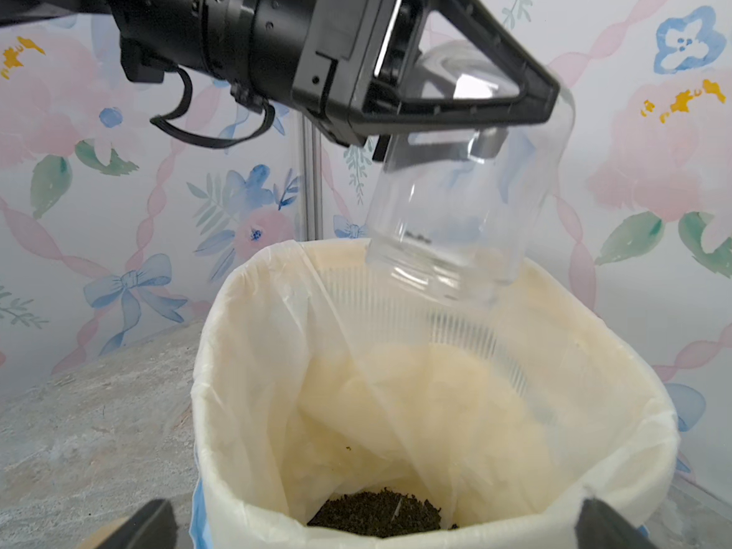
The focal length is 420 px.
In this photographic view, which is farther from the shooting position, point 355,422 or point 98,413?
point 98,413

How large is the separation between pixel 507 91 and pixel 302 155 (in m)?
0.781

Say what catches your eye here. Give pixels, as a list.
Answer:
- lidless clear jar [459, 200]

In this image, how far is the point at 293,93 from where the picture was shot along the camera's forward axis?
17.7 cm

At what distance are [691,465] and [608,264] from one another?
0.883ft

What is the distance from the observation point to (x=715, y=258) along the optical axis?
45.7 centimetres

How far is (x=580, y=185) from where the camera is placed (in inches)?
21.44

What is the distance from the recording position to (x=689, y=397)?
511mm

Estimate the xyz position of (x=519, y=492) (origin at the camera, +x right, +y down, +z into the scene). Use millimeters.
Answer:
(129, 170, 341)

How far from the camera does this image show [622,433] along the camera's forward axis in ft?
0.755

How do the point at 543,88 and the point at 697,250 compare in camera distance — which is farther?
the point at 697,250

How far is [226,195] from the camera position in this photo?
2.697 ft

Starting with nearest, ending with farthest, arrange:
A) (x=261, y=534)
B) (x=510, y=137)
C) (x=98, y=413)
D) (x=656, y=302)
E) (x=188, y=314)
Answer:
(x=261, y=534) < (x=510, y=137) < (x=656, y=302) < (x=98, y=413) < (x=188, y=314)

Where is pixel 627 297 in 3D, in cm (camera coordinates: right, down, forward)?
(34.5, 2.8, 53.6)

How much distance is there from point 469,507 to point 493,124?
15.46 inches

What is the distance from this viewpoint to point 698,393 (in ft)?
1.648

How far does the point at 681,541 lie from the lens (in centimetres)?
46.0

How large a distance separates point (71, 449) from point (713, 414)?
805 millimetres
